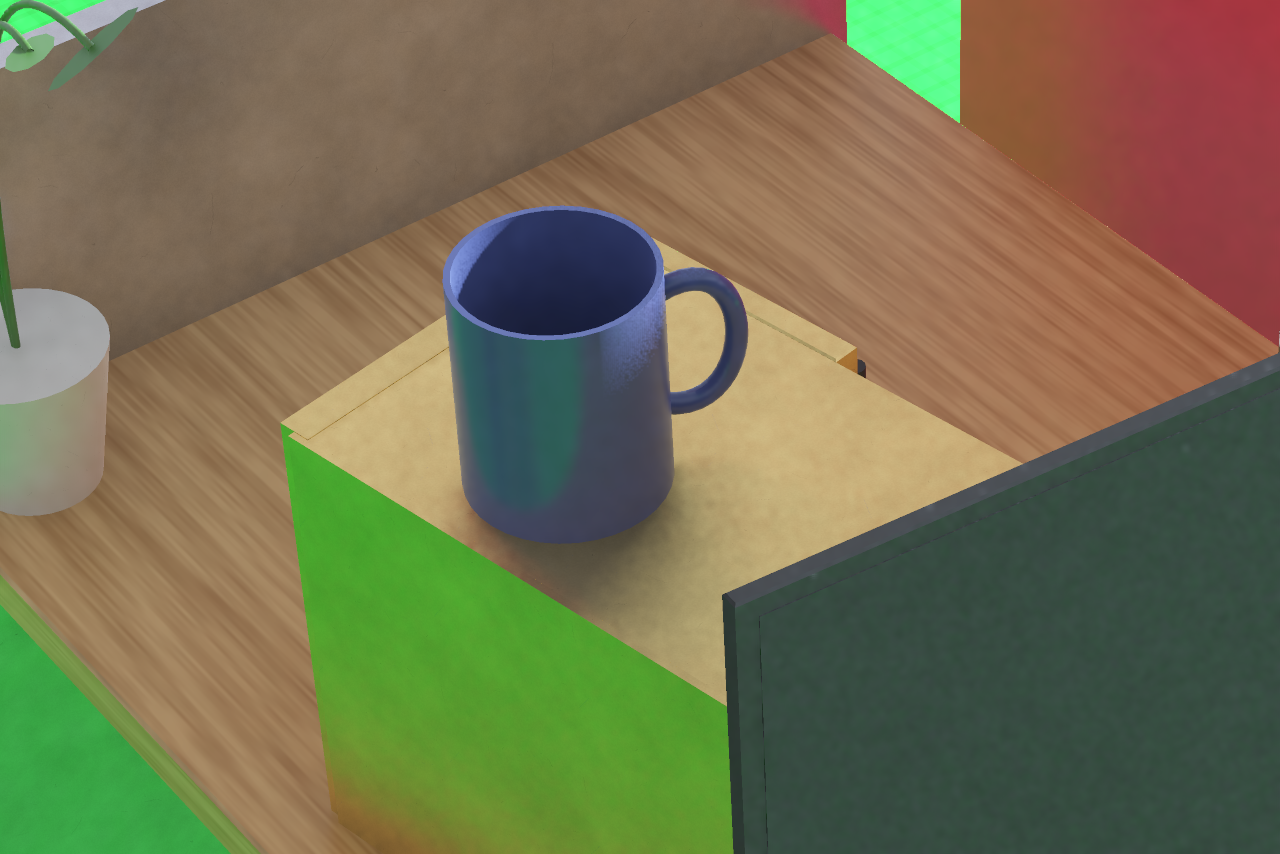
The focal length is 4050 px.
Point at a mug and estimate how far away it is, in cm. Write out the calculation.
Location: (572, 396)
Opposite edges: (585, 207), (617, 533)
Apparent span = sqrt((617 - 585)**2 + (533 - 207)**2) = 328 px
Physical span ~ 13.7 cm
Depth = focal length * physical span / apparent span = 4050 * 13.7 / 328 = 169.2 cm
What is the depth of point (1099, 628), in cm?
143.4
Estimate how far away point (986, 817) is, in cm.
146.0
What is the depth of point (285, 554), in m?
2.070
